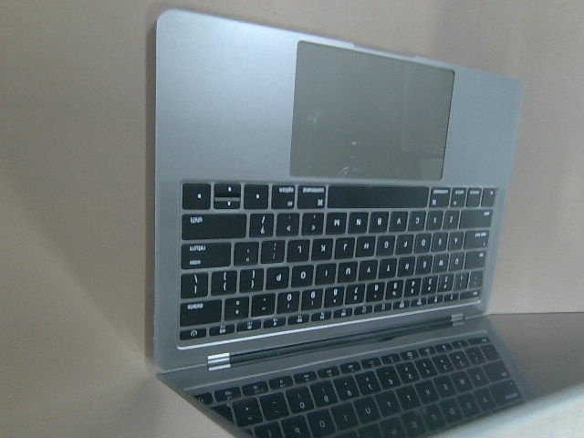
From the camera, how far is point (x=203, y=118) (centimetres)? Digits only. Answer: 25.0
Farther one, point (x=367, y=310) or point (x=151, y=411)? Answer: point (x=367, y=310)
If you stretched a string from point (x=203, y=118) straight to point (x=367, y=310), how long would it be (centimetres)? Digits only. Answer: 19.1
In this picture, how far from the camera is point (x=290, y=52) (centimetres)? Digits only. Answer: 26.6
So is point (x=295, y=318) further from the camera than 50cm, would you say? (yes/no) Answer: No
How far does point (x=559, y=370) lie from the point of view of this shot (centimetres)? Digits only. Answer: 32.7
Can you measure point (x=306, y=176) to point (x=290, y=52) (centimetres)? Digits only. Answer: 7.9
